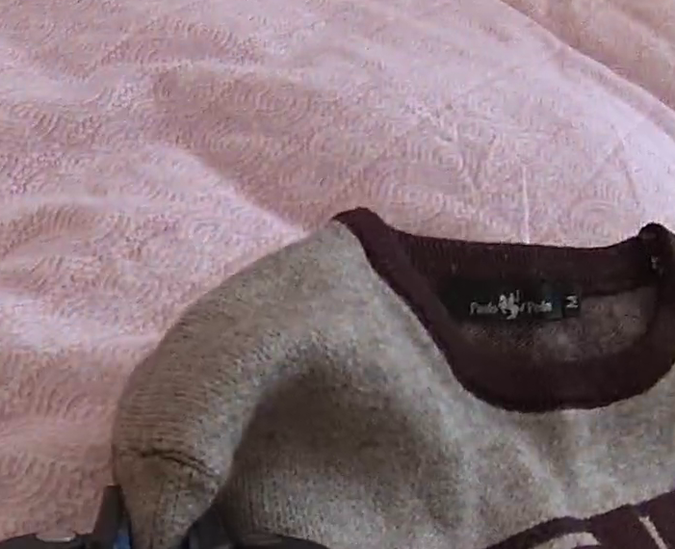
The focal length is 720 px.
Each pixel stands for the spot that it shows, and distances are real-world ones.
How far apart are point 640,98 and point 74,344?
33.9 cm

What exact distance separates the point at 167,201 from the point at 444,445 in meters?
0.122

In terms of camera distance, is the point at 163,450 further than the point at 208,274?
No

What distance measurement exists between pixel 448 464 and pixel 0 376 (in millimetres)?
122

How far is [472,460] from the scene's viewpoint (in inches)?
7.15

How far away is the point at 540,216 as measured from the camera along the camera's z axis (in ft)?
0.931

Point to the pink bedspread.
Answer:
(85,154)

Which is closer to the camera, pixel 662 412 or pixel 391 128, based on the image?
pixel 662 412

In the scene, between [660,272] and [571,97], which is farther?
[571,97]

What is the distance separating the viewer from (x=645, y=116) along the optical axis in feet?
1.217

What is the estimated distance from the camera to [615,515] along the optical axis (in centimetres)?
19.4

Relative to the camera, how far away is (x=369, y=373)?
0.169m

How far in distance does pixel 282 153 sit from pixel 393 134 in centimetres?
4.7

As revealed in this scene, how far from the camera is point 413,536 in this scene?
0.548ft

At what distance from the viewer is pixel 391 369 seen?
17.3cm

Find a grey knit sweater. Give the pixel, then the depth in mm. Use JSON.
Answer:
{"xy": [518, 453], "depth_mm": 192}

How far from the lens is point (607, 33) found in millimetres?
427

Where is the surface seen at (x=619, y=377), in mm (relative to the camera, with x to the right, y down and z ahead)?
(93, 30, 221)

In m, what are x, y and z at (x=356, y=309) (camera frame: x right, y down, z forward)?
(0.005, 0.008, 0.175)
